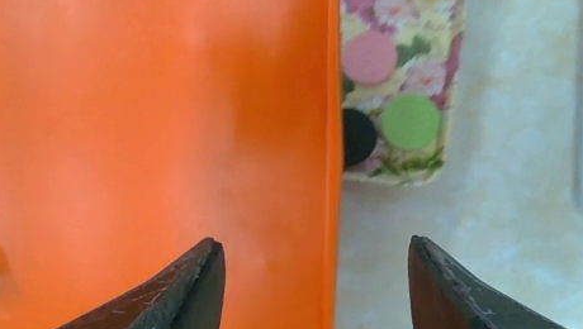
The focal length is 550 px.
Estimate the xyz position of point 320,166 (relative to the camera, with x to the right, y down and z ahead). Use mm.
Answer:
(12, 1, 215)

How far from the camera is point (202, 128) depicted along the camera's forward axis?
221 mm

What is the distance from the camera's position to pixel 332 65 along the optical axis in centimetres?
20.1

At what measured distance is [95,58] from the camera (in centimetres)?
21.3

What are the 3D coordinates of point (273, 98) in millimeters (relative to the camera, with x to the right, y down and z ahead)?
(-7, -26, 213)

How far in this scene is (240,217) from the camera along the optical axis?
0.755ft

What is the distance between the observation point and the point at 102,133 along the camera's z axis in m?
0.223

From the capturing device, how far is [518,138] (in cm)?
39.8

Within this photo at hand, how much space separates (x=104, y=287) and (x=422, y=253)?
0.542 feet

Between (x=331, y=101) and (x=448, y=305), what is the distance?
11.6cm

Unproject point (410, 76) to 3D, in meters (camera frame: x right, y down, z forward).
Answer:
(0.094, -0.069, 0.428)

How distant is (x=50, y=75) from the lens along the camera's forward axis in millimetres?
216

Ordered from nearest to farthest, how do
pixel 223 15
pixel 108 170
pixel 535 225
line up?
pixel 223 15 → pixel 108 170 → pixel 535 225

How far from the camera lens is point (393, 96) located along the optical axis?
0.429 m

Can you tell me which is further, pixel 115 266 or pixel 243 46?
pixel 115 266

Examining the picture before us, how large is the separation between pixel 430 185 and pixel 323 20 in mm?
244

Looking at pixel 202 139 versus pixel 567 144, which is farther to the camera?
pixel 567 144

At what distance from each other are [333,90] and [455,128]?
238 mm

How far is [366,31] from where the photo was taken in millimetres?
445

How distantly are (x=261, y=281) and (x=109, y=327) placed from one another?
0.148 meters

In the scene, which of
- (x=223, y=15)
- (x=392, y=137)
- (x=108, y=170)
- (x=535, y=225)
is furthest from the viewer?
(x=392, y=137)

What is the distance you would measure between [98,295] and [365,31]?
29.8 centimetres

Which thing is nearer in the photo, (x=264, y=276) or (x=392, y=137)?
(x=264, y=276)
